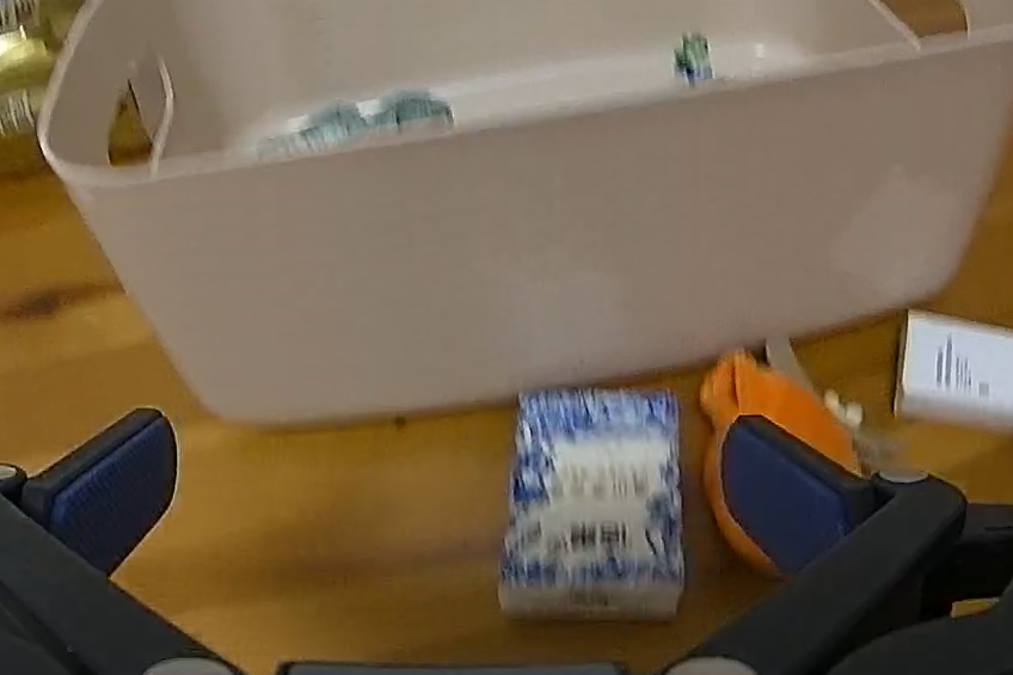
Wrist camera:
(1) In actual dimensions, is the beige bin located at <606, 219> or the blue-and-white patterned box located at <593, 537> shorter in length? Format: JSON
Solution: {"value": "blue-and-white patterned box"}
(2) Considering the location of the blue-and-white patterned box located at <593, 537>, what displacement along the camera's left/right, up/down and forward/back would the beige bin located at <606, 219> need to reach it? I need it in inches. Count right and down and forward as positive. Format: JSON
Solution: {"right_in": -0.1, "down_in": 3.3, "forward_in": 0.0}
